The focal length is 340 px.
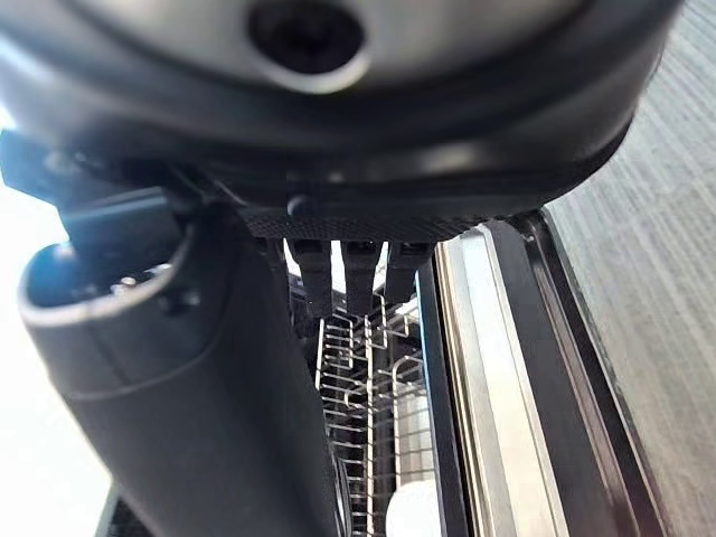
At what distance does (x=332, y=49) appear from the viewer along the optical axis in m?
0.041

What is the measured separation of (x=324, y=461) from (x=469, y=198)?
68mm

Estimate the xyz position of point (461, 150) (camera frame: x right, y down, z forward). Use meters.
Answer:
(0.017, -0.021, 0.054)

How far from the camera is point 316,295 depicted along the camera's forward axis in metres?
0.154

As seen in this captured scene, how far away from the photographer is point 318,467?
0.077m

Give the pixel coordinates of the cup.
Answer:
(416, 510)

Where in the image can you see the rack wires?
[370,370]

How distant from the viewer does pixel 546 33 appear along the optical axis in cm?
4.0

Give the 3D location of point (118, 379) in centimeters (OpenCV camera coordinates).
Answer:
(-3.2, 1.3, 4.6)

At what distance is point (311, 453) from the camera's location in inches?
2.94

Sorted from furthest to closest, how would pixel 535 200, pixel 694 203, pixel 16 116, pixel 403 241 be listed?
pixel 694 203
pixel 403 241
pixel 535 200
pixel 16 116

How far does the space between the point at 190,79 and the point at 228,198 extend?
0.021 meters

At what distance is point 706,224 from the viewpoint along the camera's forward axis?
587 mm

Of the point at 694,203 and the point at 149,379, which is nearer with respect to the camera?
the point at 149,379

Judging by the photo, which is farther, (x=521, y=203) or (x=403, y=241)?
(x=403, y=241)

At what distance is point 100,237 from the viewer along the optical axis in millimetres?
49

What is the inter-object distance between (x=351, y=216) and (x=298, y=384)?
0.038 meters

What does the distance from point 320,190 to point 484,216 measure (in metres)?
0.035

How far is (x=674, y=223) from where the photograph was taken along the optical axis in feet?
2.076
